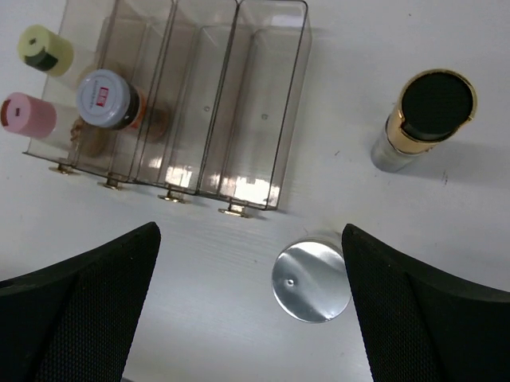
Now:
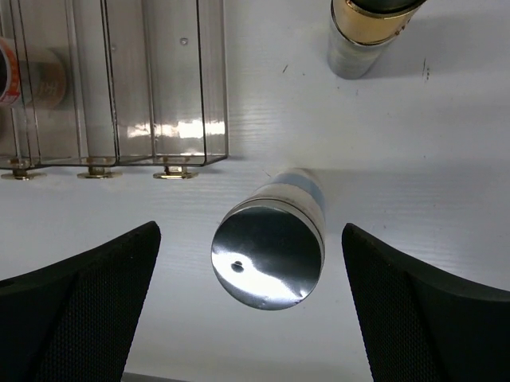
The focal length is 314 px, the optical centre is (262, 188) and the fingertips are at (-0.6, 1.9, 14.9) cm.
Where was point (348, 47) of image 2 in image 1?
[391, 151]
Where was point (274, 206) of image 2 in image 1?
[321, 245]
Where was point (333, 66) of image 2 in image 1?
[374, 159]
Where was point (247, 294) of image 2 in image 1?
[292, 305]
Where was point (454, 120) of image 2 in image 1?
[463, 219]
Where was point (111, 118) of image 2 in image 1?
[202, 160]
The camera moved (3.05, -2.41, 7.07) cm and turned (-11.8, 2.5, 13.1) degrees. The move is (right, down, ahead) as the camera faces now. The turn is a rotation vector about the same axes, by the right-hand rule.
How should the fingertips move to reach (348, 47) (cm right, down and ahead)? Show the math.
Same point in image 1: (391, 151)
Lens distortion: small
With the camera's turn undone = (391, 151) rotated by (11.8, -2.5, -13.1) degrees = (362, 56)
Shift in x = 362 − 348 = 14 px
Pixels from centre = 362 − 262 = 100 px
Depth = (focal length × move right − pixels from centre × move ahead) / shift = (314 × 3.05 − 100 × 7.07) / 14 = (957.7 − 707) / 14 = 250.7 / 14 = 17.9 cm
Right of the camera ≈ 5.0 cm
Down from the camera ≈ -8.2 cm
Offset = (right, down, depth) − fingertips = (5.0, -8.2, 17.9) − (-0.6, 1.9, 14.9) = (5.6, -10.1, 3.0) cm
Is that point where the fingertips would close? no
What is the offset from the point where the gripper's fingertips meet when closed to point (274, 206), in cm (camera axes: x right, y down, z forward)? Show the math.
Same point in image 1: (321, 245)
Lens distortion: small
With the camera's turn undone = (321, 245) rotated by (11.8, -2.5, -13.1) degrees = (310, 167)
Shift in y = 167 − 206 = -39 px
Pixels from centre = 167 − 188 = -21 px
Depth = (focal length × move down − pixels from centre × move ahead) / shift = (314 × (-2.41) − (-21) × 7.07) / (-39) = (-756.74 − (-148.47)) / (-39) = -608.27 / (-39) = 15.6 cm
Right of the camera = (x − centre x) × depth / focal length = (274 − 262) × 15.6 / 314 = 0.6 cm
Down from the camera = (y − centre y) × depth / focal length = (206 − 188) × 15.6 / 314 = 0.9 cm
Offset = (right, down, depth) − fingertips = (0.6, 0.9, 15.6) − (-0.6, 1.9, 14.9) = (1.2, -1.0, 0.7) cm
Is that point where the fingertips would close? maybe
